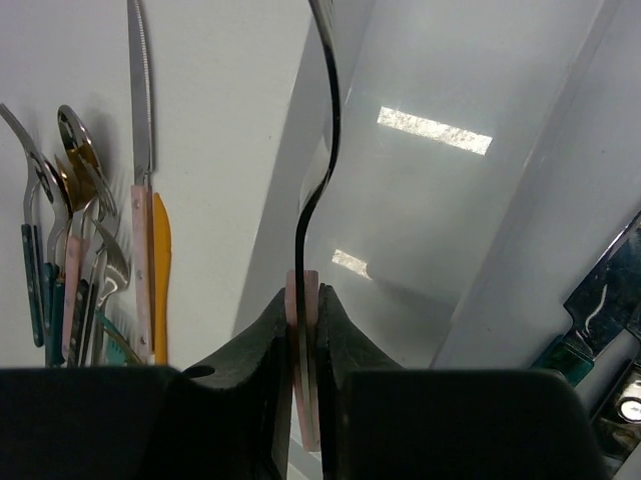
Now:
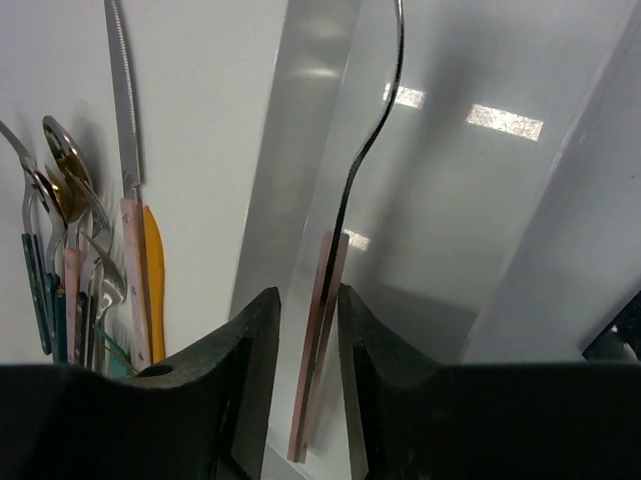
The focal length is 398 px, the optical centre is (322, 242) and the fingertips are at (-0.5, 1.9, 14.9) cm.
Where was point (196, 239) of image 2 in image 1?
[206, 224]
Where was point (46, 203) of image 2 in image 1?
[51, 192]
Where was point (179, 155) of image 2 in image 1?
[193, 144]
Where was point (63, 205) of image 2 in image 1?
[70, 193]
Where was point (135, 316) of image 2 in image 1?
[139, 300]
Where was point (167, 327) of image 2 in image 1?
[170, 311]
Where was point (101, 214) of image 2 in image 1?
[109, 201]
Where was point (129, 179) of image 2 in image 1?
[141, 167]
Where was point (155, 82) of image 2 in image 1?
[173, 76]
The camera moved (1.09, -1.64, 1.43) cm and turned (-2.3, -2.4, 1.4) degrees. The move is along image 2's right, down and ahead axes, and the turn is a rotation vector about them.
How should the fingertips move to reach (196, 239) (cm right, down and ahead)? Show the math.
Match in image 1: (206, 224)
Lens distortion: small
With the camera's turn undone = (206, 224) rotated by (2.3, 2.4, -1.4) degrees = (223, 211)
Disparity in y = 211 - 239 = -28 px
Pixels from centre = 211 - 242 = -31 px
Depth = (focal length * move down - pixels from centre * move ahead) / disparity = (398 * (-1.64) - (-31) * 1.43) / (-28) = (-652.72 - (-44.33)) / (-28) = -608.39 / (-28) = 21.7 cm
Right of the camera = (x - centre x) * depth / focal length = (196 - 322) * 21.7 / 398 = -6.9 cm
Down from the camera = (y - centre y) * depth / focal length = (239 - 242) * 21.7 / 398 = -0.2 cm
Offset = (right, down, depth) - fingertips = (-6.9, -0.2, 21.7) - (-0.5, 1.9, 14.9) = (-6.4, -2.1, 6.8) cm
Between the fingers? no
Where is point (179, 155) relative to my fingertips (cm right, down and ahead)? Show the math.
Match in image 1: (193, 144)
Lens distortion: small
With the camera's turn undone = (193, 144) rotated by (2.3, 2.4, -1.4) degrees = (207, 131)
Disparity in x = 207 - 179 = 28 px
Pixels from centre = 207 - 322 = -115 px
Depth = (focal length * move right - pixels from centre * move ahead) / disparity = (398 * 1.09 - (-115) * 1.43) / 28 = (433.82 - (-164.45)) / 28 = 598.27 / 28 = 21.4 cm
Right of the camera = (x - centre x) * depth / focal length = (179 - 322) * 21.4 / 398 = -7.7 cm
Down from the camera = (y - centre y) * depth / focal length = (155 - 242) * 21.4 / 398 = -4.7 cm
Offset = (right, down, depth) - fingertips = (-7.7, -4.7, 21.4) - (-0.5, 1.9, 14.9) = (-7.2, -6.6, 6.5) cm
Between the fingers? no
